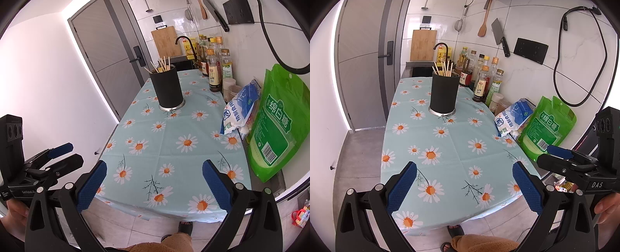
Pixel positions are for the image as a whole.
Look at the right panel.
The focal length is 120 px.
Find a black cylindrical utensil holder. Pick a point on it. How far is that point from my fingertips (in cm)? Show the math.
Where the fingertips would meet: at (465, 160), depth ≈ 13.1 cm
Black cylindrical utensil holder: at (444, 92), depth ≈ 41.9 cm
Ahead = object depth - fingertip depth = 41.9 - 13.1 = 28.8 cm
Right of the fingertips ≈ -7.8 cm
Down from the fingertips ≈ -17.0 cm
Straight-line distance = √(ahead² + right² + down²) = √(28.8² + (-7.8)² + (-17.0)²) = 34.3 cm
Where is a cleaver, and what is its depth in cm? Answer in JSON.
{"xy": [501, 36], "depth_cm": 48.0}
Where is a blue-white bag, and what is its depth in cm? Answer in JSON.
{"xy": [515, 118], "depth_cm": 44.6}
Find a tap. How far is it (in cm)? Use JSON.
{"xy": [447, 53], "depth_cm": 100.7}
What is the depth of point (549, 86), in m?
0.338
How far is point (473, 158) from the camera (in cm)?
35.1
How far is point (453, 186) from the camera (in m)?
0.269
